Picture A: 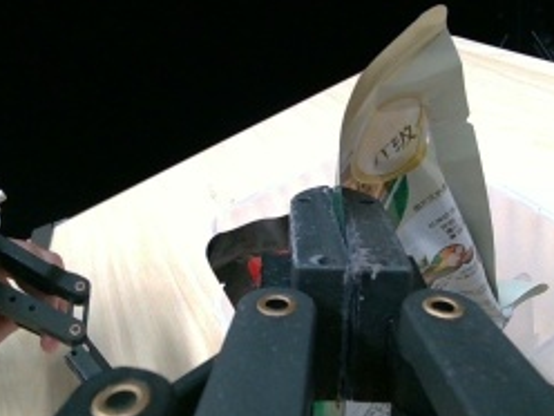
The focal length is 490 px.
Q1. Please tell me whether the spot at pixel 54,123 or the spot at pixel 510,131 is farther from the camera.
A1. spot at pixel 54,123

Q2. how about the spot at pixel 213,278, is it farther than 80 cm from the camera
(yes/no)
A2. No.

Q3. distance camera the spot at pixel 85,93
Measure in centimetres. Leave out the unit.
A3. 98.4

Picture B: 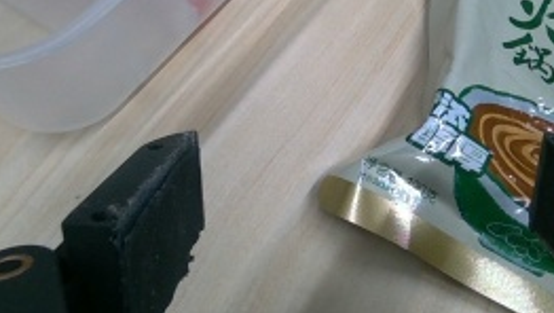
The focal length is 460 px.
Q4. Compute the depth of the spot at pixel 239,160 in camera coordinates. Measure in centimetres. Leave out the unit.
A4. 15.2

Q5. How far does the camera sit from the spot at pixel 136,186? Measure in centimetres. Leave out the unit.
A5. 7.5

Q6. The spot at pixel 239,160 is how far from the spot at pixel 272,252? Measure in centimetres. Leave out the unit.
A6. 3.2

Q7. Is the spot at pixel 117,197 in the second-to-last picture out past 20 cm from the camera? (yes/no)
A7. Yes.

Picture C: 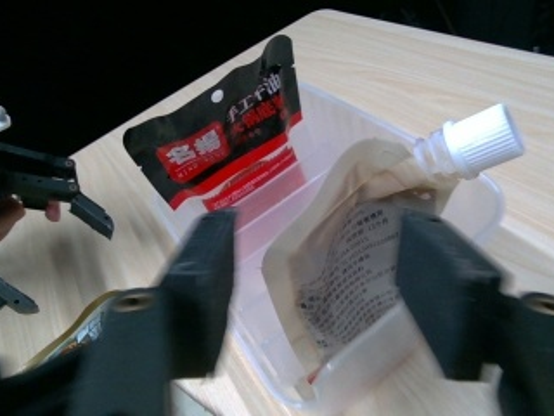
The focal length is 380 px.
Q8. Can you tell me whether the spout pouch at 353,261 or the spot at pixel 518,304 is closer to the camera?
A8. spot at pixel 518,304

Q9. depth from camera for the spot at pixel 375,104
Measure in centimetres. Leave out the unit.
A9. 40.1

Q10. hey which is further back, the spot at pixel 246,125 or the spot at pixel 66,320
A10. spot at pixel 66,320

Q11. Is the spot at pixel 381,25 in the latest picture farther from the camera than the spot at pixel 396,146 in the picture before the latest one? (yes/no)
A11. Yes.

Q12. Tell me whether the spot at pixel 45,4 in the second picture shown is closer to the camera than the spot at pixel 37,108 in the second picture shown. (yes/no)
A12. No.

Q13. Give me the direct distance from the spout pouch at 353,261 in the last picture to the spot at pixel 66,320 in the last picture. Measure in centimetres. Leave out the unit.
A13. 27.4

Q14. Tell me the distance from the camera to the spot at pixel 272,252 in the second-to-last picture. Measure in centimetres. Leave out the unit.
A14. 14.0

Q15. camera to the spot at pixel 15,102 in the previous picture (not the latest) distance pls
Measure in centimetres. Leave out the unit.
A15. 12.2

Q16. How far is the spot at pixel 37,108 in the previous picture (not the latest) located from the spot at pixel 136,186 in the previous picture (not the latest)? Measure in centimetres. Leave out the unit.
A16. 6.9

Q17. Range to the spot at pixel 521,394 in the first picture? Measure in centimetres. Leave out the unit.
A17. 5.3

